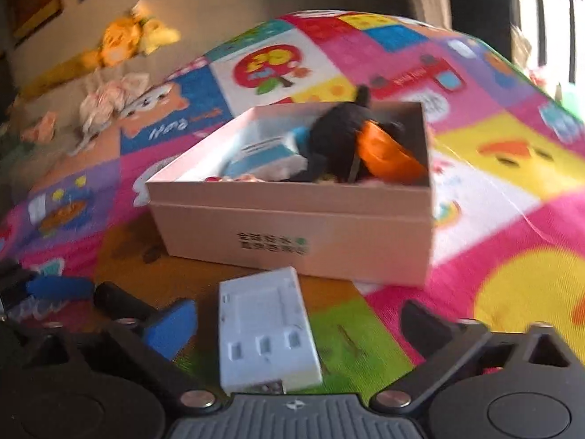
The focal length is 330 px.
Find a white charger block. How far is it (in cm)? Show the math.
Location: (266, 330)
Edge pixels: (217, 344), (310, 325)
Size in pixels = sqrt((310 - 217)^2 + (344 - 325)^2) = 95 px
Real size ≈ 4.8 cm
Distance = focal length * real size / size in pixels = 330 * 4.8 / 95 = 16.7 cm
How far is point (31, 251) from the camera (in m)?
0.30
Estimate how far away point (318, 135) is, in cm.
27.4
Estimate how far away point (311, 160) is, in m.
0.26
